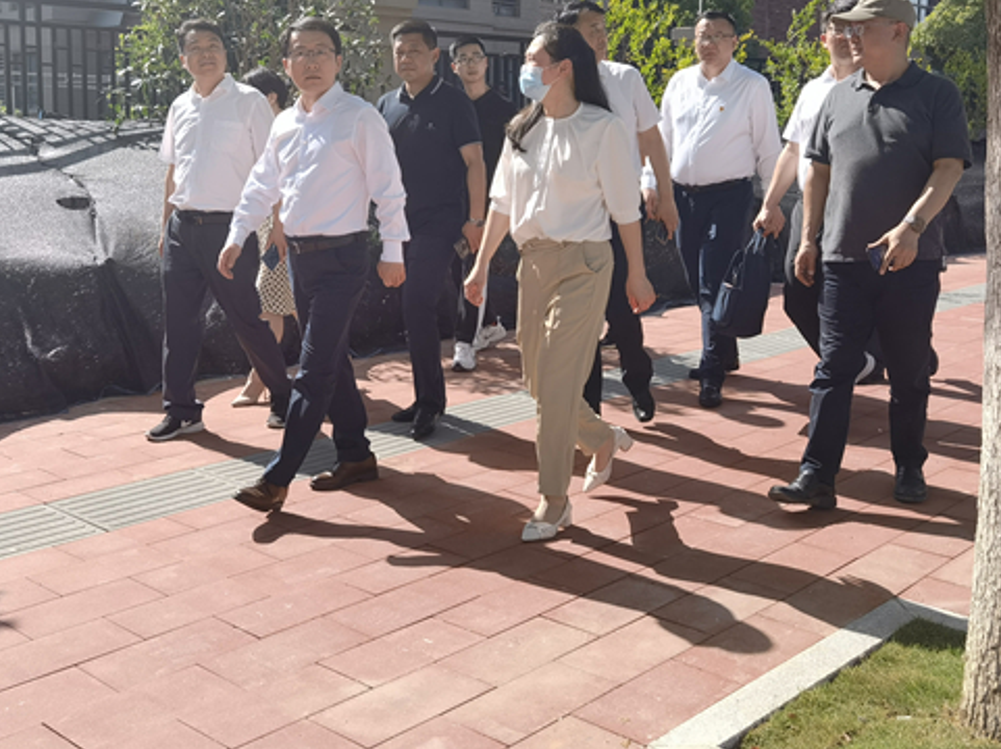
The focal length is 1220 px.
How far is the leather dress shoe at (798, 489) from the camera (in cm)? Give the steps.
Edge pixels: (768, 491), (836, 500)
True span across the line of sight ~ 23.2 cm
Span in pixels = sqrt((836 - 768)**2 + (500 - 491)**2) = 69 px
Distance from the camera = focal length * true span / span in pixels = 1220 * 23.2 / 69 = 410.2 cm
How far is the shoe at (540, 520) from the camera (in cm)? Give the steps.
Edge pixels: (525, 524), (571, 524)
True span across the line of sight ~ 14.7 cm
Span in pixels = 571 - 525 = 46 px
Distance from the camera = focal length * true span / span in pixels = 1220 * 14.7 / 46 = 389.9 cm
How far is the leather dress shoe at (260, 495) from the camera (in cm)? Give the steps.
Edge pixels: (237, 491), (282, 506)
True span across the line of sight ~ 15.8 cm
Span in pixels = sqrt((282 - 237)**2 + (506 - 491)**2) = 47 px
Distance from the camera = focal length * true span / span in pixels = 1220 * 15.8 / 47 = 410.1 cm
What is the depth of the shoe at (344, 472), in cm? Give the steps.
Edge pixels: (310, 484), (377, 465)
True span across the line of sight ~ 26.4 cm
Span in pixels = sqrt((377 - 310)**2 + (484 - 465)**2) = 70 px
Distance from the camera = focal length * true span / span in pixels = 1220 * 26.4 / 70 = 460.1 cm
